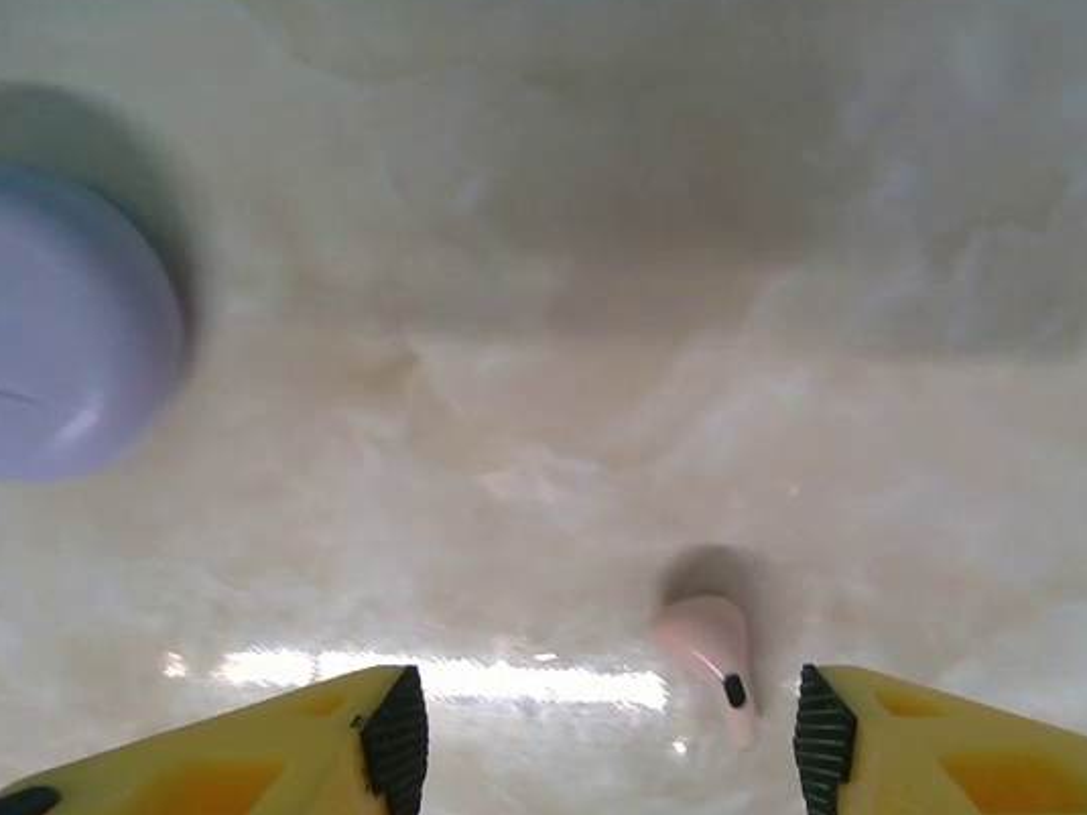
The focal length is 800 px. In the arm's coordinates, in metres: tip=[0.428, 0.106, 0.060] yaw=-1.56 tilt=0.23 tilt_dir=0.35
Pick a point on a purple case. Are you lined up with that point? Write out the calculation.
Purple case: pixel (49, 322)
Where the gripper would land: (631, 539)
Error right in the image ≈ -0.083 m
Error up in the image ≈ 0.041 m
Image right, in the arm's axes = (cos(yaw), sin(yaw)) = (cos(-1.56), sin(-1.56)) = (0.011, -1.000)
Image up, in the arm's axes = (-sin(yaw), cos(yaw)) = (1.000, 0.011)
Move = error right * image right + error up * image up = -0.083 * (0.011, -1.000) + 0.041 * (1.000, 0.011) = (0.040, 0.083) m
New position = tip + move = (0.428, 0.106) + (0.040, 0.083) = (0.468, 0.189) m
Distance to move = sqrt(0.040^2 + 0.083^2) = 0.092 m
Lined up (within 0.02 m)? 0.092 >= 0.02, so no
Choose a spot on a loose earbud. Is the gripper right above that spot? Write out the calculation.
Loose earbud: pixel (706, 643)
Where the gripper would land: (631, 539)
Error right in the image ≈ 0.013 m
Error up in the image ≈ -0.014 m
Image right, in the arm's axes = (cos(yaw), sin(yaw)) = (cos(-1.56), sin(-1.56)) = (0.011, -1.000)
Image up, in the arm's axes = (-sin(yaw), cos(yaw)) = (1.000, 0.011)
Move = error right * image right + error up * image up = 0.013 * (0.011, -1.000) + (-0.014) * (1.000, 0.011) = (-0.014, -0.013) m
New position = tip + move = (0.428, 0.106) + (-0.014, -0.013) = (0.414, 0.093) m
Distance to move = sqrt((-0.014)^2 + (-0.013)^2) = 0.019 m
Lined up (within 0.02 m)? 0.019 < 0.02, so yes
